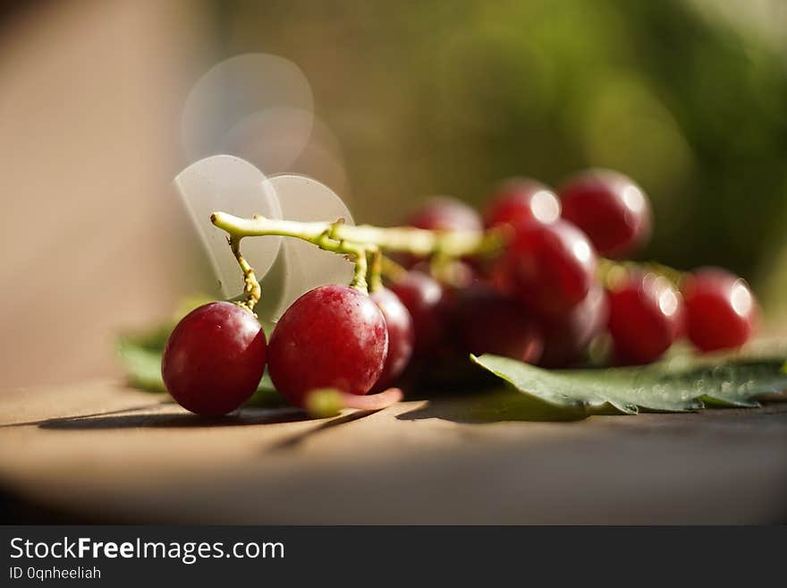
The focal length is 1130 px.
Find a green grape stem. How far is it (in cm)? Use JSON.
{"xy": [358, 244], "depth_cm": 21.2}
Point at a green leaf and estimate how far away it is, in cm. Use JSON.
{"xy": [141, 362], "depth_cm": 24.3}
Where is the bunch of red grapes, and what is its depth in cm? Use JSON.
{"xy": [470, 304], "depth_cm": 24.0}
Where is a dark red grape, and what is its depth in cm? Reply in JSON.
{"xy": [328, 344], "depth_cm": 19.1}
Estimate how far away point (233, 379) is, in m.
0.193
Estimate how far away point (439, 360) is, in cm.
24.1
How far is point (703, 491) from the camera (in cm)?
16.4
